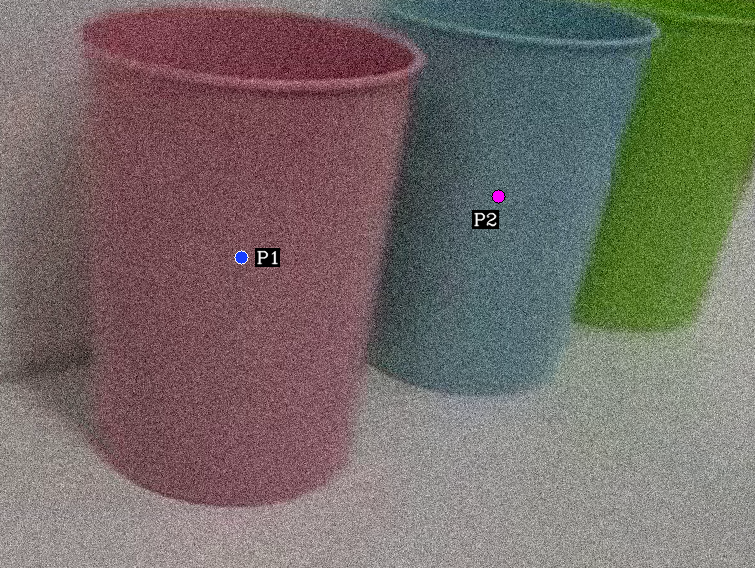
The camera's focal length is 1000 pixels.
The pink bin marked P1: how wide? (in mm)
146 millimetres
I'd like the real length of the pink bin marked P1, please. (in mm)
270 millimetres
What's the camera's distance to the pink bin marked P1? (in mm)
457 millimetres
